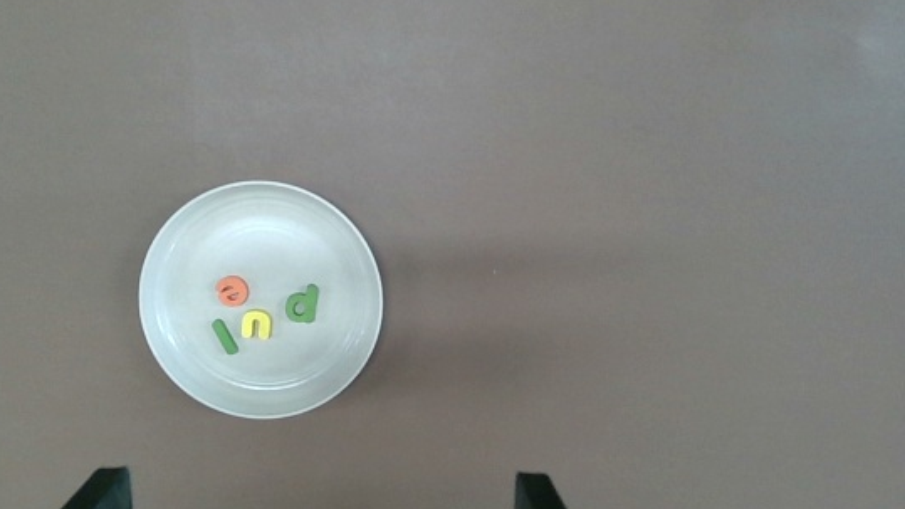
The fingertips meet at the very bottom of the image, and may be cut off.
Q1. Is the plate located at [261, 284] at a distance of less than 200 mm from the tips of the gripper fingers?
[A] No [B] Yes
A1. [A]

